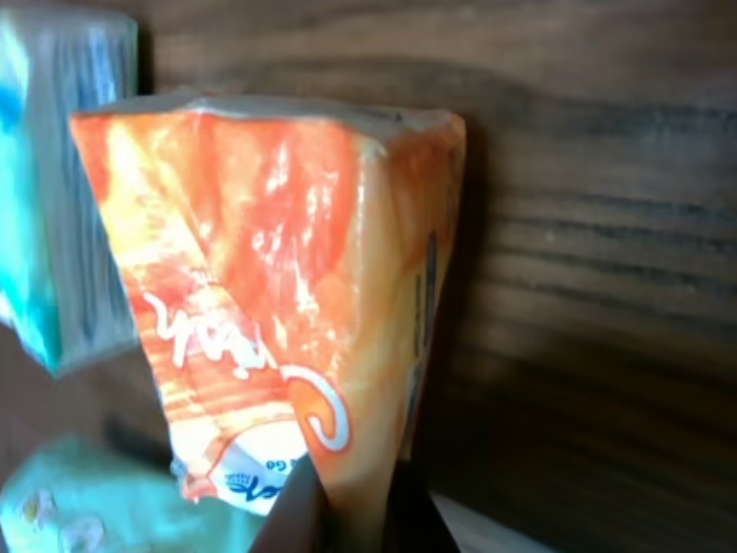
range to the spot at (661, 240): 6.7 cm
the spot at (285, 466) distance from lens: 9.3 cm
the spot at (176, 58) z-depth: 11.4 cm
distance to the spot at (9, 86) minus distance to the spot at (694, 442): 3.2 cm
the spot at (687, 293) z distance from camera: 6.7 cm
